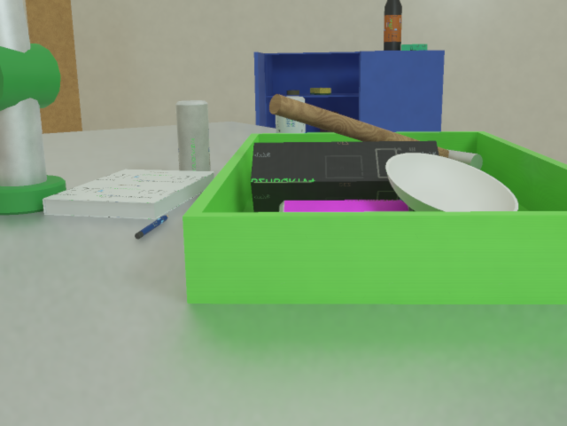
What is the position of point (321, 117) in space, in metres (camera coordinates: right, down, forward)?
(0.047, -0.120, 0.782)

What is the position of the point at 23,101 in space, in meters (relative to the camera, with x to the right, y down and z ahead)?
(-0.350, -0.150, 0.835)

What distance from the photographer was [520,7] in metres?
3.952

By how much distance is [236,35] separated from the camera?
4244 mm

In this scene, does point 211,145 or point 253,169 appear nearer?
point 253,169

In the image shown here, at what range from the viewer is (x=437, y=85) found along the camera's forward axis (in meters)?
2.600

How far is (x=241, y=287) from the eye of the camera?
51.3 centimetres

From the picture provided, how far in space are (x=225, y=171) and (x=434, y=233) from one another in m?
0.288

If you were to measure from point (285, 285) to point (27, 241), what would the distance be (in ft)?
1.167

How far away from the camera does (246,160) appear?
0.875m

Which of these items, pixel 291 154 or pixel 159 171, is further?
pixel 159 171

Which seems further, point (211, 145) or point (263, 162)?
point (211, 145)

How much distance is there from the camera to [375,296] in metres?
0.510

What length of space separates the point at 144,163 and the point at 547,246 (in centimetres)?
91.3

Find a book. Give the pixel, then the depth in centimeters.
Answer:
(129,194), 84.8 centimeters

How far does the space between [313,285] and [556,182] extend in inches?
14.47

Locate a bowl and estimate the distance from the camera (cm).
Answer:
(446, 185), 67.1 cm

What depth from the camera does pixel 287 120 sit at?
3.597ft

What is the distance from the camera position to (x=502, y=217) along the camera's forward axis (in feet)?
1.609
